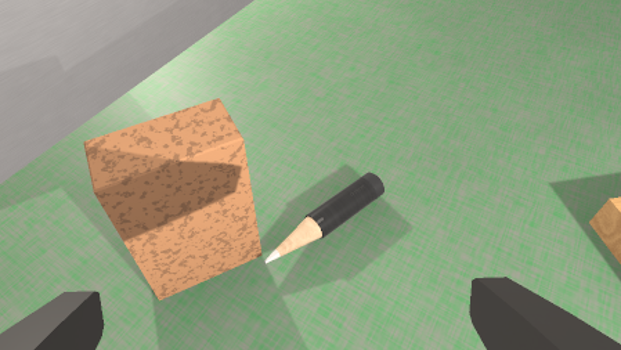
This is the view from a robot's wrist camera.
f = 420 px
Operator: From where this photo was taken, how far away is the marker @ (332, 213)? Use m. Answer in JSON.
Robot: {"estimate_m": 0.253}
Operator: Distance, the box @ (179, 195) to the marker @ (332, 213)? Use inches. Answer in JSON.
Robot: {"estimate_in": 4.0}
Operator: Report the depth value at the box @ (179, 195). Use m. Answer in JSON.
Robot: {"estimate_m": 0.182}
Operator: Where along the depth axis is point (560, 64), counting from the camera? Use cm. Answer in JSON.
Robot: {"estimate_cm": 37.3}
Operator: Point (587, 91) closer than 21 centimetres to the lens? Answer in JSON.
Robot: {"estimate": false}
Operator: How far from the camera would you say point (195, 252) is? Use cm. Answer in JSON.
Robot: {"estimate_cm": 21.7}
